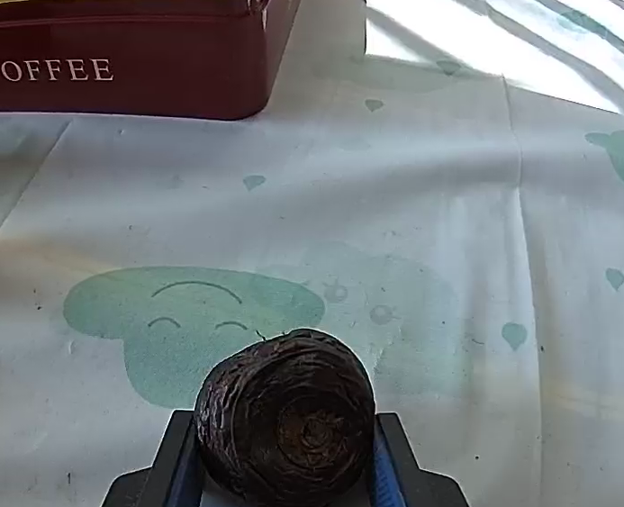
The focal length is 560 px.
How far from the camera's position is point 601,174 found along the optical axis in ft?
0.645

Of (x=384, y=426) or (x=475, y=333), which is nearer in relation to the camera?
(x=384, y=426)

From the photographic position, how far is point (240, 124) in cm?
20.1

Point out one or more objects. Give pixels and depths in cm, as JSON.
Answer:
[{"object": "dark wrinkled fruit", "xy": [284, 433], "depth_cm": 10.3}]

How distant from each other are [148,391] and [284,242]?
6.0cm

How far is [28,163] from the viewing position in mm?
184

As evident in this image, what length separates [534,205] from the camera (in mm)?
182

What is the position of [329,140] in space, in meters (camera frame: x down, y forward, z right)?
(-0.041, 0.198, 0.006)

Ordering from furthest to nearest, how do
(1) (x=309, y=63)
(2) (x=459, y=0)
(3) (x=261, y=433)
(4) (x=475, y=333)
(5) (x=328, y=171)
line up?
(2) (x=459, y=0), (1) (x=309, y=63), (5) (x=328, y=171), (4) (x=475, y=333), (3) (x=261, y=433)

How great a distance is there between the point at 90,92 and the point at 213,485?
0.505ft

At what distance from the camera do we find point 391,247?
16.6 centimetres

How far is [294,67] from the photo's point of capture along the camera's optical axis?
0.229 m

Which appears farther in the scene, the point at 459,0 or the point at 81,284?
the point at 459,0

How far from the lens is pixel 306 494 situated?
0.103 meters

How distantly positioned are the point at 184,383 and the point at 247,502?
0.128 ft

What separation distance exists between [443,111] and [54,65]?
0.153 metres

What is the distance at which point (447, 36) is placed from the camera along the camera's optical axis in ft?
0.846

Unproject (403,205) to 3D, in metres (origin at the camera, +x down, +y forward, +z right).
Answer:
(-0.016, 0.178, 0.030)
